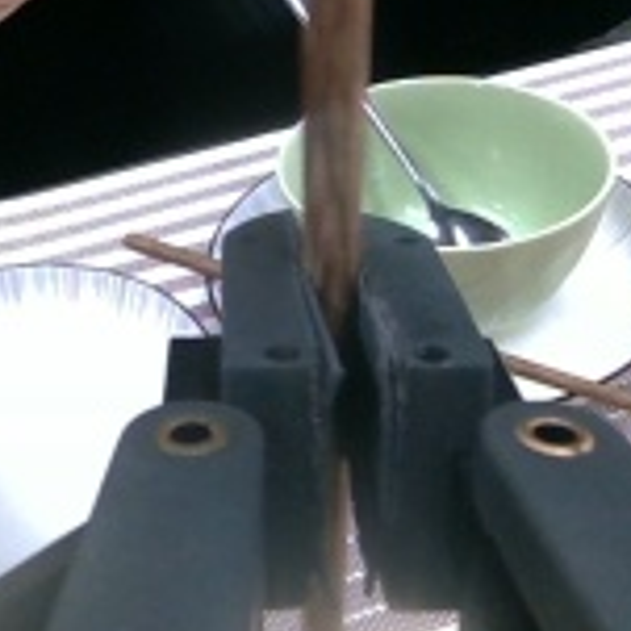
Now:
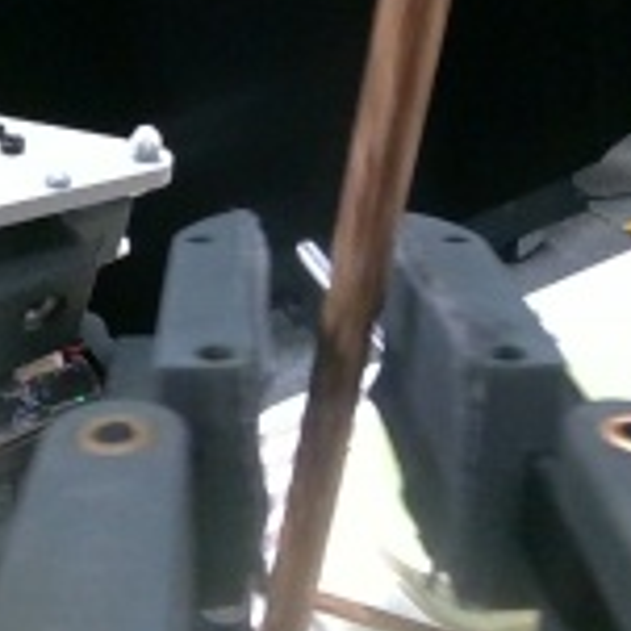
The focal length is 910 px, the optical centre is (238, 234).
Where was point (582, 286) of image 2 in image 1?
[550, 72]
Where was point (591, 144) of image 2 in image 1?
[599, 19]
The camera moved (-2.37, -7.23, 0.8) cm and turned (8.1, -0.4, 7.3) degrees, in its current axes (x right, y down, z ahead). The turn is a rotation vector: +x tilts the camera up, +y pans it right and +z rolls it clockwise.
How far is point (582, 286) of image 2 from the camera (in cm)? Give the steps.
Same point in image 1: (550, 72)
Lens distortion: small
With the camera's turn undone = (550, 72) rotated by (-8.1, 0.4, -7.3) degrees = (537, 164)
Shift in y = 164 − 286 = -122 px
Pixels from centre = 164 − 234 = -70 px
Depth = (focal length × move down − pixels from centre × move ahead) ÷ shift = (910 × (-7.23) − (-70) × 0.8) ÷ (-122) = (-6579.3 − (-56)) ÷ (-122) = -6523.3 ÷ (-122) = 53.5 cm
